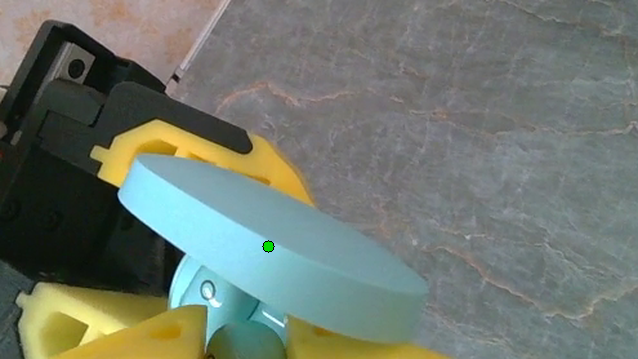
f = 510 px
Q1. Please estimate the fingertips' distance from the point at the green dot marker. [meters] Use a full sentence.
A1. From the fingertips, the distance to the point at the green dot marker comes to 0.032 metres.

